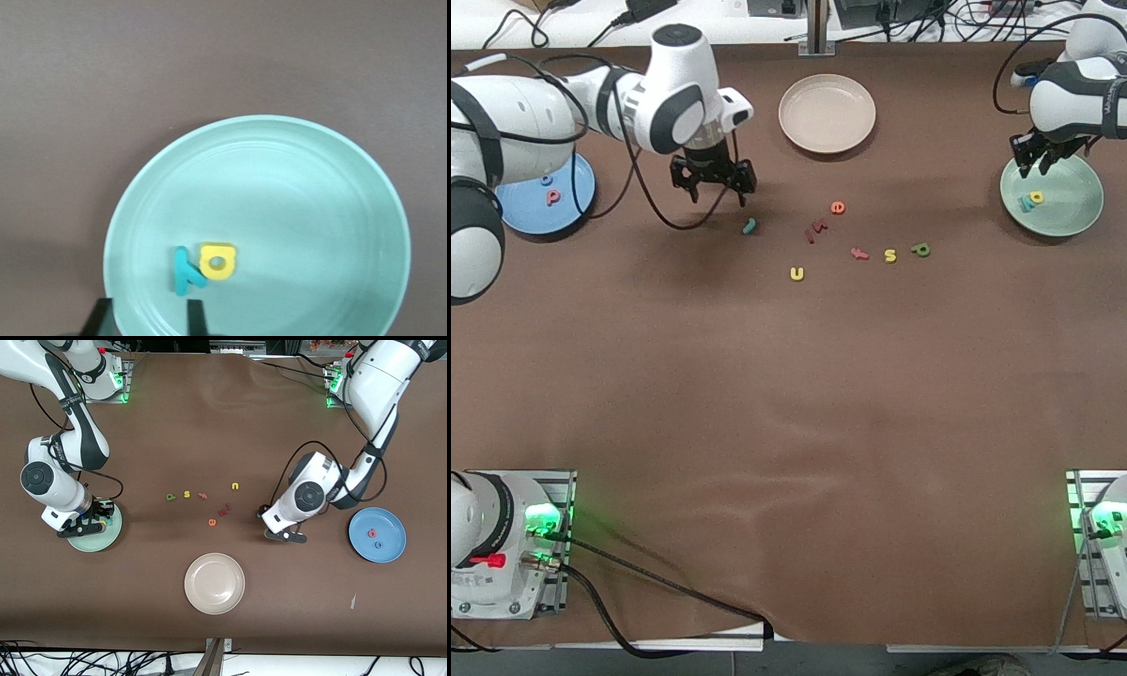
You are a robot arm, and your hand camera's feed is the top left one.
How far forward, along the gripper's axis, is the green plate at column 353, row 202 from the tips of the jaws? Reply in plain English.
The green plate at column 353, row 202: 0.073 m.
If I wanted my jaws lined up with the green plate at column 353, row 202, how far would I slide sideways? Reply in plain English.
Just about 0.131 m right.
